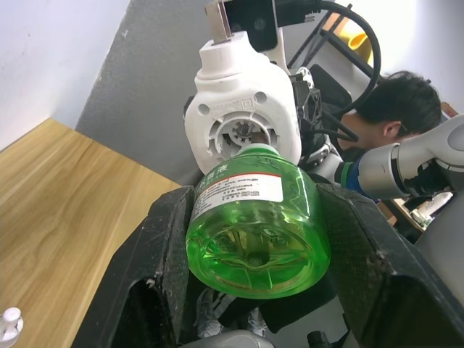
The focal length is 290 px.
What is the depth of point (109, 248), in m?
0.397
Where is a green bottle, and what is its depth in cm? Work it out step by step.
Pixel: (258, 243)
Endpoints: (187, 235), (320, 210)
Apparent span = sqrt((320 - 187)**2 + (235 - 210)**2) = 135 px
Real span ~ 4.0 cm
Depth = focal length * real span / apparent span = 290 * 4.0 / 135 = 8.6 cm
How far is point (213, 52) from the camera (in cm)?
12.3
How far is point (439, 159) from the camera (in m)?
0.278
